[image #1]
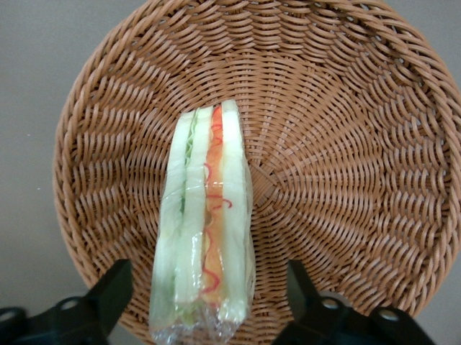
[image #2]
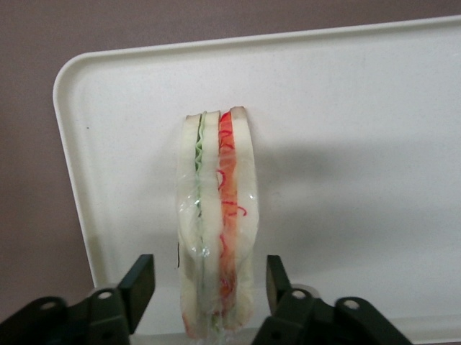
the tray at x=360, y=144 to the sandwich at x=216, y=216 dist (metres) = 0.136
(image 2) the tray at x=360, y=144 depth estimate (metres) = 0.222
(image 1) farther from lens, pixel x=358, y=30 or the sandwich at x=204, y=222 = pixel x=358, y=30
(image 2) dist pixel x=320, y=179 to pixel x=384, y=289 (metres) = 0.120
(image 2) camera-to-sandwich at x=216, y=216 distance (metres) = 0.160
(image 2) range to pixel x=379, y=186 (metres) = 0.229
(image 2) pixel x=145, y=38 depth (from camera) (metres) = 0.209
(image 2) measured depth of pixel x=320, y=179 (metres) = 0.228
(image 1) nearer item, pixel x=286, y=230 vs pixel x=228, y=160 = pixel x=228, y=160
